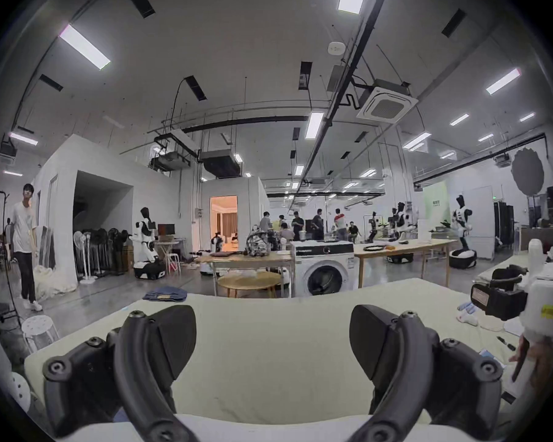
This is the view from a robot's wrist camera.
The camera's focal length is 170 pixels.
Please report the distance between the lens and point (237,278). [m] approx. 2.0 m
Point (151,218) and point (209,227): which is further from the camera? point (209,227)
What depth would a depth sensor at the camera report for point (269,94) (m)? approx. 4.6 m
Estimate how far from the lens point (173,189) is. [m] approx. 5.7 m
